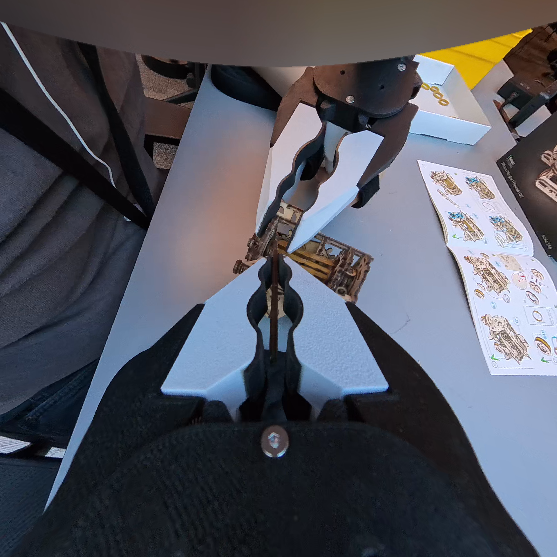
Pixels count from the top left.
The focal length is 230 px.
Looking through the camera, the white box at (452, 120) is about 373 millimetres away.
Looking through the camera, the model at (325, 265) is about 176 millimetres away.
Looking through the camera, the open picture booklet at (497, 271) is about 291 millimetres away.
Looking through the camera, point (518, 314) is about 273 millimetres away.
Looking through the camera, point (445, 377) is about 225 millimetres away.
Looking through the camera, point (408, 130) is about 162 millimetres away.
